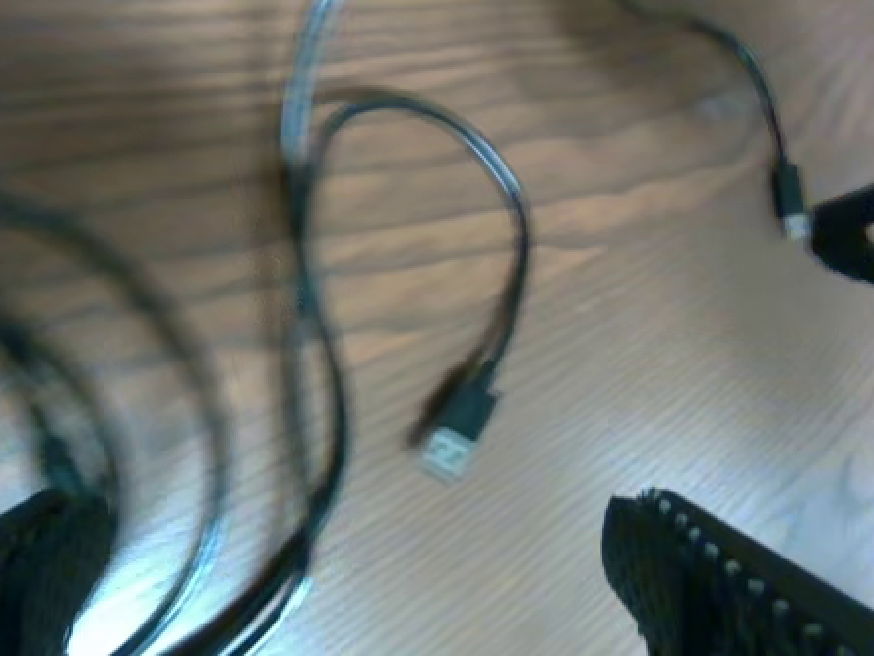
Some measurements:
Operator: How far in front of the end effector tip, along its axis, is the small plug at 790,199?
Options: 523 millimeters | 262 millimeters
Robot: 262 millimeters
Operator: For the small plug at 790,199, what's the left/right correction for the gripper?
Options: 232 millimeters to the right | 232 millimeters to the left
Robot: 232 millimeters to the right
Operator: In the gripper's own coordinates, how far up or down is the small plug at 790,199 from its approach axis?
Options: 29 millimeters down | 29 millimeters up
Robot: 29 millimeters down
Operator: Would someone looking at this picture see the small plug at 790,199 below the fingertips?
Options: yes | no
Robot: no
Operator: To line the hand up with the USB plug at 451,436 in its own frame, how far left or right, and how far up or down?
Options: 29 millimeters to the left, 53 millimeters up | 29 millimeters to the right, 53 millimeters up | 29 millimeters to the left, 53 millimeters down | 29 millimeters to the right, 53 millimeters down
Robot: 29 millimeters to the right, 53 millimeters down
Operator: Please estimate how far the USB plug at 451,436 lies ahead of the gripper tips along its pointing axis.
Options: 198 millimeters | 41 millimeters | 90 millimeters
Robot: 90 millimeters
